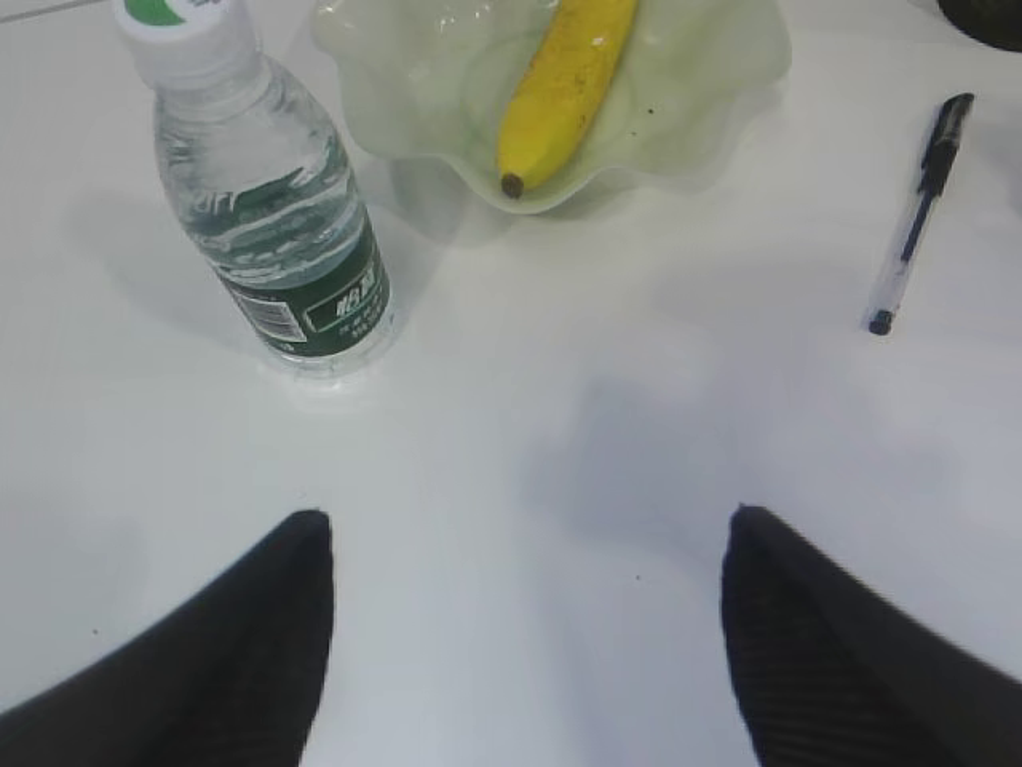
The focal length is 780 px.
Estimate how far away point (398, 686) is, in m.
0.288
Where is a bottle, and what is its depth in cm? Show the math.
Position in the image: (261, 190)
Endpoints: (173, 206), (342, 147)
Size in the image = √((342 - 173)² + (206 - 147)²) = 179 px
True size ≈ 5.5 cm
Distance = focal length × true size / size in the image = 780 × 5.5 / 179 = 24.0 cm
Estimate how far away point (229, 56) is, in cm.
20.2
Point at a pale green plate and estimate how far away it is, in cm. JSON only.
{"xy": [431, 67], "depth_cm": 41.7}
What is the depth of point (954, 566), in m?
0.305
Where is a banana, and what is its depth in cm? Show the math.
Position in the image: (562, 88)
Endpoints: (526, 75), (598, 111)
Size in the image = √((598 - 526)² + (111 - 75)²) = 80 px
True size ≈ 3.8 cm
Distance = focal length × true size / size in the image = 780 × 3.8 / 80 = 37.0 cm
